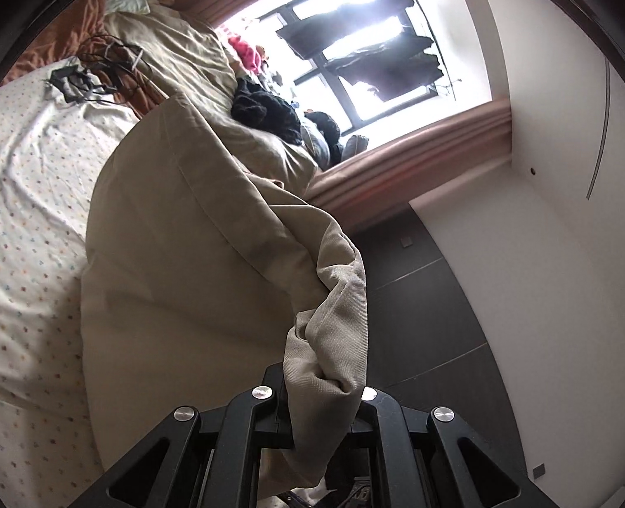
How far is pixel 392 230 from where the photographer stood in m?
2.036

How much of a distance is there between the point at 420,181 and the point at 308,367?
208.7 cm

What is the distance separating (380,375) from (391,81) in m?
2.132

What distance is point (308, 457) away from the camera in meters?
0.063

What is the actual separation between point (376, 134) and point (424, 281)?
1.514 meters

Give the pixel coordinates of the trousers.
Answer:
[211, 246]

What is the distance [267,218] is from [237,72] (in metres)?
1.458

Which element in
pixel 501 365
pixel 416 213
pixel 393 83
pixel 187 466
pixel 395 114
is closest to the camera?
pixel 187 466

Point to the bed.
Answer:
(26, 205)

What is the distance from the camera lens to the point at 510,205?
161.8cm

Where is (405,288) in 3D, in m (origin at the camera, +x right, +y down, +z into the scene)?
(0.675, 0.242, 1.727)

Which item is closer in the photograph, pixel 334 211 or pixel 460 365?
pixel 460 365

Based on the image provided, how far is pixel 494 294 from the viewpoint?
4.520ft

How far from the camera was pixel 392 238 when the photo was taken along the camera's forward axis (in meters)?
1.994

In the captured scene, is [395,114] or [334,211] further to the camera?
[395,114]

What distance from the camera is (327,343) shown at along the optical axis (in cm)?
7.2

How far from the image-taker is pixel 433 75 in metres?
1.486

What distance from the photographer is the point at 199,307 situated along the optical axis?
131 mm

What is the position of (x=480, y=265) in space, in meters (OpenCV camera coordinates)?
(1.212, 0.054, 1.530)
